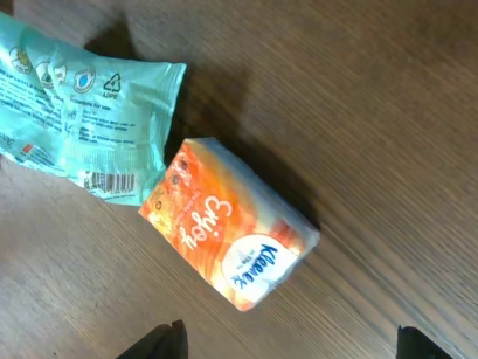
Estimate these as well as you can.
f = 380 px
what's the forward distance to the packet at (76, 105) from the fingertips along the approach axis 10.5 centimetres
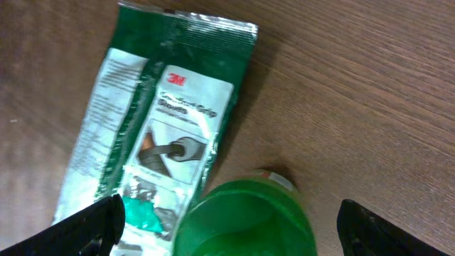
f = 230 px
what's the forward distance to the packet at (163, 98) from the fingertips along the approach axis 11.2 centimetres
